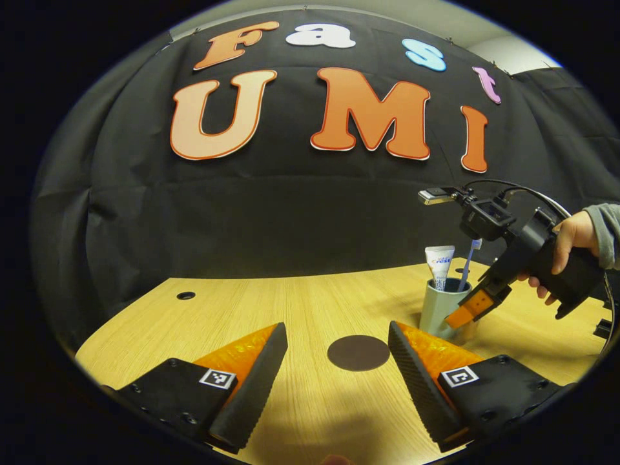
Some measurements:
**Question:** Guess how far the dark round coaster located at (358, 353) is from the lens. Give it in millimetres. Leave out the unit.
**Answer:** 275

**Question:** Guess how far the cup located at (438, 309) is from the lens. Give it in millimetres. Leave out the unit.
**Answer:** 263

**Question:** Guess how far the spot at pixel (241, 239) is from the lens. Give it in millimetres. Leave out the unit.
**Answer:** 562

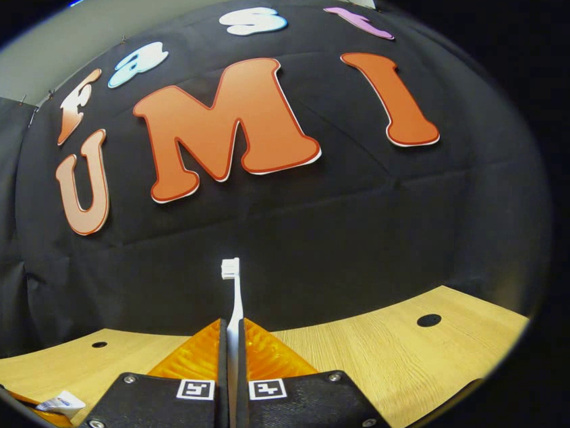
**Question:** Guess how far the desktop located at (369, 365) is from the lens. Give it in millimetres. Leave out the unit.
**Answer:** 233

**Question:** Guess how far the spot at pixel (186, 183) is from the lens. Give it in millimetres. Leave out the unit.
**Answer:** 371

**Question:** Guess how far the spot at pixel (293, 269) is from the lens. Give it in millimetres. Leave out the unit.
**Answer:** 392

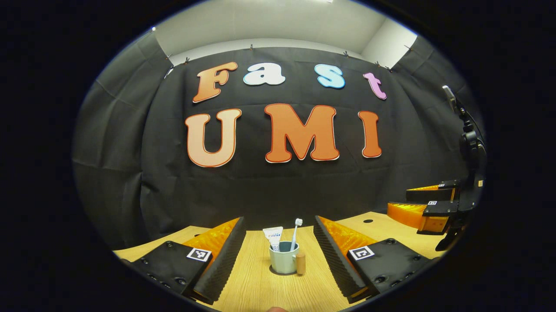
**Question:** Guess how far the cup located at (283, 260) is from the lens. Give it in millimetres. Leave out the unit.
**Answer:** 264

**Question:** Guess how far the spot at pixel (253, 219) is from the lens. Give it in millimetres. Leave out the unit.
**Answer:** 625

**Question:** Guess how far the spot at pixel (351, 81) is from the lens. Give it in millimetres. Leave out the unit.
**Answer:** 707

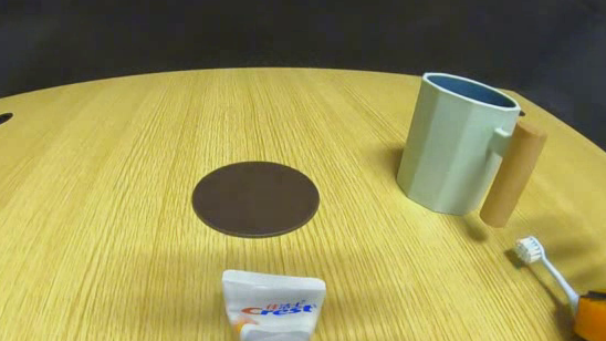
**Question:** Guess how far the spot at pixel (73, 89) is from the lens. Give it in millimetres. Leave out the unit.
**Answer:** 469

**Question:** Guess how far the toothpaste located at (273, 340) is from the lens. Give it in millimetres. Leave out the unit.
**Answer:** 117

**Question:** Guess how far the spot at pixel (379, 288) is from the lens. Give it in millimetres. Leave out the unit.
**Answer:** 191

